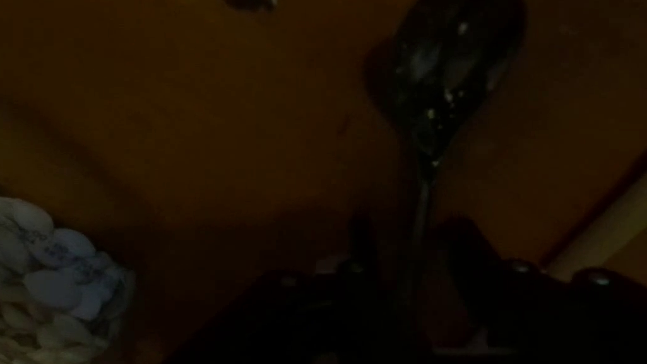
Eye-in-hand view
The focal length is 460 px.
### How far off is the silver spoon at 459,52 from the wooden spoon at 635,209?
8.4 centimeters

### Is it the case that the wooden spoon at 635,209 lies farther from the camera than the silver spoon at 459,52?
Yes

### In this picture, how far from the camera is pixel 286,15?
12.8 centimeters

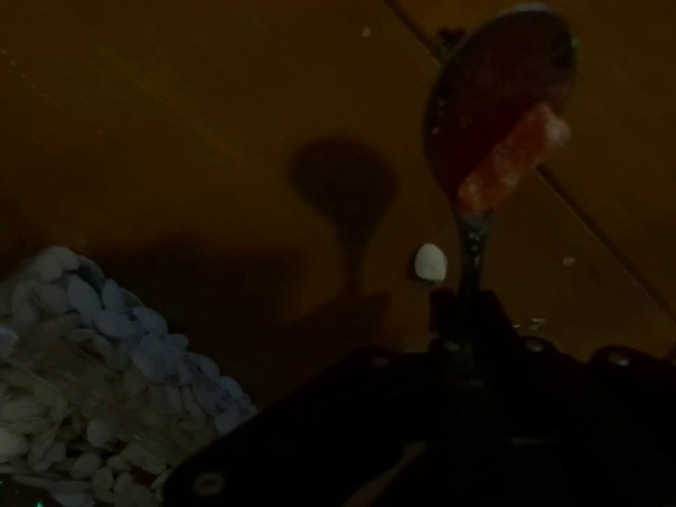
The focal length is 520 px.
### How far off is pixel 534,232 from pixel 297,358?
12.7 centimeters

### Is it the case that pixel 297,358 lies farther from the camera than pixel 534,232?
Yes

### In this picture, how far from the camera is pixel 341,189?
19.7 centimeters

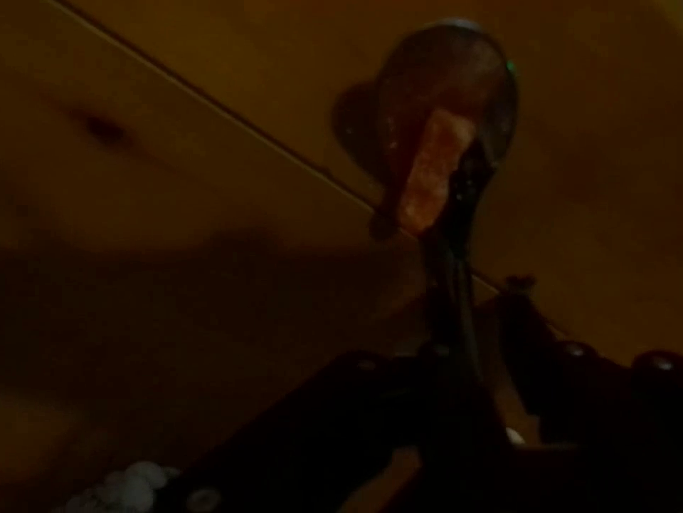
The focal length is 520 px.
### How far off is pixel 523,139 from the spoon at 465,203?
2.4 centimeters

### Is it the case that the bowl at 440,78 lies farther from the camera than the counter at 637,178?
No

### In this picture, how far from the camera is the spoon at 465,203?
13.3 centimeters

